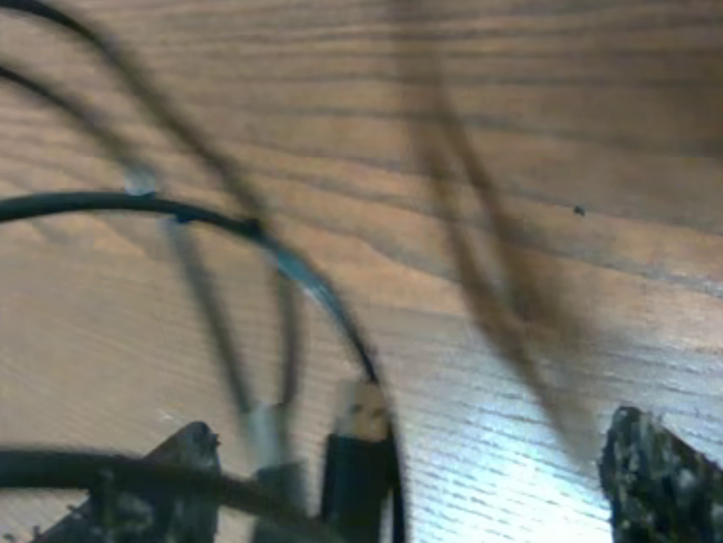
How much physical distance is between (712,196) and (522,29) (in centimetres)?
7.1

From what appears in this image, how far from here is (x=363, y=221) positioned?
0.212 metres

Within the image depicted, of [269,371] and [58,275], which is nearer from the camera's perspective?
[269,371]

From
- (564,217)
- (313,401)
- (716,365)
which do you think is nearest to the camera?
(716,365)

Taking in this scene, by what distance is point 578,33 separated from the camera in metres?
0.167

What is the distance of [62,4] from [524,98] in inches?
10.41

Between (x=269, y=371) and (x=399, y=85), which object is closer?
(x=399, y=85)

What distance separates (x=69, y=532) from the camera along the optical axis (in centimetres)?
7.0

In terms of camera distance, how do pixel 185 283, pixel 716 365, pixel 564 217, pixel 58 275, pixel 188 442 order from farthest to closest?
pixel 58 275 → pixel 185 283 → pixel 564 217 → pixel 716 365 → pixel 188 442

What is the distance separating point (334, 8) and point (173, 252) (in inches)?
4.85

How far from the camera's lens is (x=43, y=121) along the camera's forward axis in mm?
336

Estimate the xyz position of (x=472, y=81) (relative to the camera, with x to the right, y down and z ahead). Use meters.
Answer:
(0.034, -0.058, 0.187)

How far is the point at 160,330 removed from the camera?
278mm

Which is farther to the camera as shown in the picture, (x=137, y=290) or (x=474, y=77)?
(x=137, y=290)

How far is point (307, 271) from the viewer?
0.227m

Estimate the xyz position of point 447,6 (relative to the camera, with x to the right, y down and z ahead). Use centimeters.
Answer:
(2.7, -8.3, 19.1)

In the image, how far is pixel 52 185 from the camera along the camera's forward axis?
33.1 centimetres

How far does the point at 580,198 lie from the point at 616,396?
0.054 m

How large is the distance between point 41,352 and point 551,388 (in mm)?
279

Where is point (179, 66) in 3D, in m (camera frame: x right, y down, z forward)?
(-0.078, -0.088, 0.269)

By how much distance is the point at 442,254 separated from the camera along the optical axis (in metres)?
0.194

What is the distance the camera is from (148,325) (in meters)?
0.284

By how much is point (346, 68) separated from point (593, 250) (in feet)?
0.350
